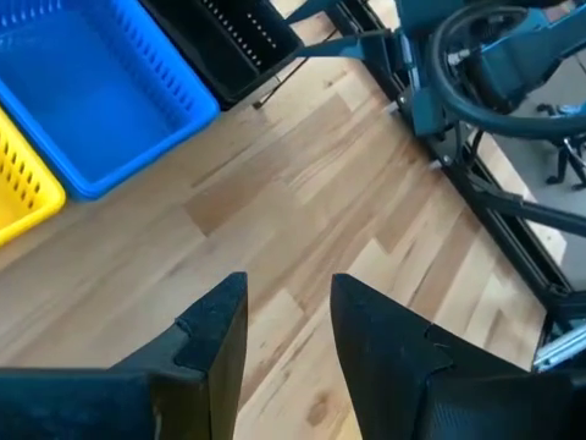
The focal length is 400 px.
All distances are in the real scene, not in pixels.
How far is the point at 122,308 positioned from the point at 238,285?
258 mm

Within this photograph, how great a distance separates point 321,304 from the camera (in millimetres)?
425

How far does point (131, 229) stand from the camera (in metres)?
0.334

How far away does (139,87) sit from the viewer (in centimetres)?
30.8

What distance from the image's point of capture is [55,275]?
290 millimetres

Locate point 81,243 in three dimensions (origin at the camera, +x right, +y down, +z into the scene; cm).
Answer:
(-17.3, 1.9, 30.8)

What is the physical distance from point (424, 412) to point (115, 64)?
1.101ft

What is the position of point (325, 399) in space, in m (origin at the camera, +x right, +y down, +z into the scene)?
(0.031, 0.177, 0.393)

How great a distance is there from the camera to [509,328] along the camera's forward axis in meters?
0.602

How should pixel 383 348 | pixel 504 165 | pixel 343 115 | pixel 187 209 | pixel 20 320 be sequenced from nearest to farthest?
pixel 383 348, pixel 20 320, pixel 187 209, pixel 343 115, pixel 504 165

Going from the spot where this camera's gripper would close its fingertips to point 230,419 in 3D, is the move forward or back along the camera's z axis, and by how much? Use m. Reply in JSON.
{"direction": "back", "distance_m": 0.031}

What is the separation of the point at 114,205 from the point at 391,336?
31.4cm

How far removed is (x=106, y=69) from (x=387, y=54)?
229mm

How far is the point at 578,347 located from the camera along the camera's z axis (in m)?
0.608

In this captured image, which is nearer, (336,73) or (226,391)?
(226,391)

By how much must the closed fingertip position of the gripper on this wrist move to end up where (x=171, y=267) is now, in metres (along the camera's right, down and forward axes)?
(-0.110, 0.022, 0.235)

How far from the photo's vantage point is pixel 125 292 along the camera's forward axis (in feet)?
1.037

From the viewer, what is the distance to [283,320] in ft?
1.288

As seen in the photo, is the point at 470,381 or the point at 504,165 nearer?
the point at 470,381

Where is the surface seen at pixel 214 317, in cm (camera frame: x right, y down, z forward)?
(-1.5, 1.9, 7.6)

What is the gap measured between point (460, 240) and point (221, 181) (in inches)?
15.00

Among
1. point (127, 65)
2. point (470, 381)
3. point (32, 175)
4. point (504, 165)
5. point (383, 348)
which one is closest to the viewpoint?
point (470, 381)

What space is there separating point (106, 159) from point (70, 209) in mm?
54

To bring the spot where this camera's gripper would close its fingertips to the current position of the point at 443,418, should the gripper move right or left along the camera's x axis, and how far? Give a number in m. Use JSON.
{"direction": "right", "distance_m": 0.020}

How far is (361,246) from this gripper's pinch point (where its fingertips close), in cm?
38.3

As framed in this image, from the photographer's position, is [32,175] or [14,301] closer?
[32,175]

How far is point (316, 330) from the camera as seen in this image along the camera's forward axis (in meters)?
0.411
